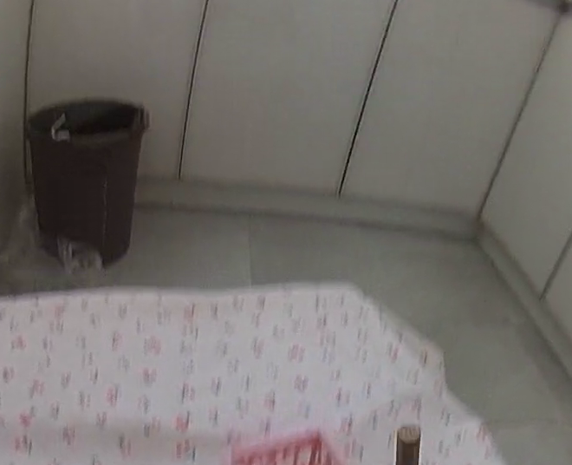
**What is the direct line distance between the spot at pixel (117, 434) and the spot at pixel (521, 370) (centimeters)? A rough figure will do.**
approx. 85 centimeters

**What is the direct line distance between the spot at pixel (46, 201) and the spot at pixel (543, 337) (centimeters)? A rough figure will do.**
approx. 112 centimeters

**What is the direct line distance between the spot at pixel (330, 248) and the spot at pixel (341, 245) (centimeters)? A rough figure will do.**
approx. 4 centimeters

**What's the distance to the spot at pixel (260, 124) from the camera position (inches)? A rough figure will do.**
approx. 49 inches

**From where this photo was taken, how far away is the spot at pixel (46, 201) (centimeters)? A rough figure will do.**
approx. 98 centimeters

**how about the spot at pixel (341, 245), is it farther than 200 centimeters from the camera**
nope

